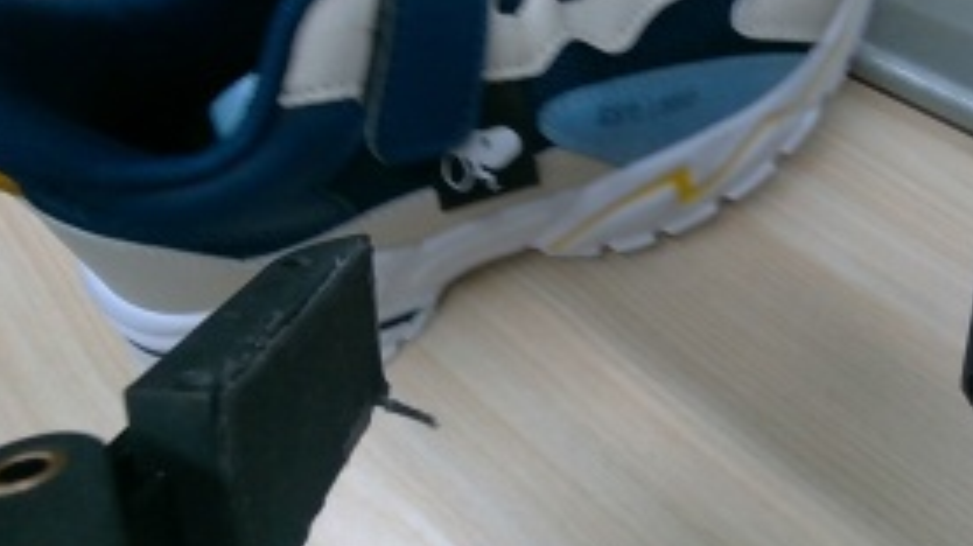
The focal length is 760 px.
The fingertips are 0.08 metres off the table.
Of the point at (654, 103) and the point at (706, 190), the point at (706, 190) is lower.
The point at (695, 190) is 0.02 metres above the table.
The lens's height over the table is 0.18 metres.
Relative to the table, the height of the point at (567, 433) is 0.00 metres.
